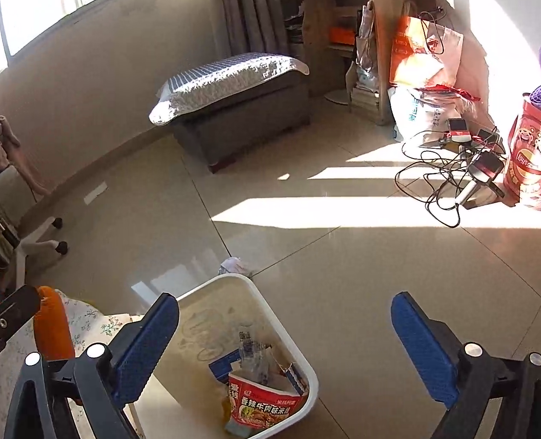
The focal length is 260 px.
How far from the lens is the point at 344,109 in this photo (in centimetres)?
130.3

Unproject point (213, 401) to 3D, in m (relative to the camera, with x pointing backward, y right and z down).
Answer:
(-0.426, -0.121, 0.363)

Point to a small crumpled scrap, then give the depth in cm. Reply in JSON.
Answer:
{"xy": [236, 264], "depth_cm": 63.2}

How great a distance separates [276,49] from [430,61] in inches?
37.97

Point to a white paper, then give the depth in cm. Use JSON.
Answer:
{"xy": [95, 194], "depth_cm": 128.2}

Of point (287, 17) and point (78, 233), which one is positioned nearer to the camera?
point (78, 233)

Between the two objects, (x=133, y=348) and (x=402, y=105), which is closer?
(x=133, y=348)

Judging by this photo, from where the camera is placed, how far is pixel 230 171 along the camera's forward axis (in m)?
1.059

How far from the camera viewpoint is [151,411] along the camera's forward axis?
0.250 m

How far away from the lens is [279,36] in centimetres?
131.8

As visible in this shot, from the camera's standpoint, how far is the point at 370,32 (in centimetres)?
80.9

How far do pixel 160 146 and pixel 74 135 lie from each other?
25.48 inches

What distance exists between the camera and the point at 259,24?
1.245 m

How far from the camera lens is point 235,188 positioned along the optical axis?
0.969m

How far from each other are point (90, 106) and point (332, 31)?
157.0cm

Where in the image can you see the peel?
(52,328)

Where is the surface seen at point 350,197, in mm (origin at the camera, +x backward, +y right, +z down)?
(-800, 252, -70)

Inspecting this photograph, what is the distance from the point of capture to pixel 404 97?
2.843ft

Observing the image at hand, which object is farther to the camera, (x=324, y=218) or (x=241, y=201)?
(x=241, y=201)

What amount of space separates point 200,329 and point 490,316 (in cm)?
62.2
